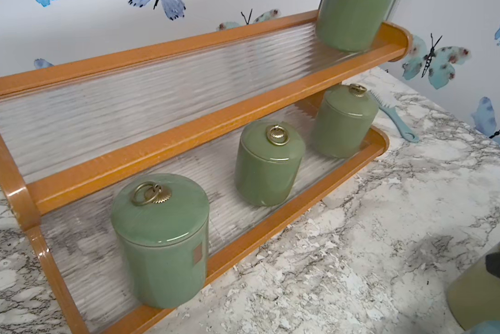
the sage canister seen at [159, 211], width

0.069 metres

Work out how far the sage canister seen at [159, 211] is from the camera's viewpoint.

0.237 metres

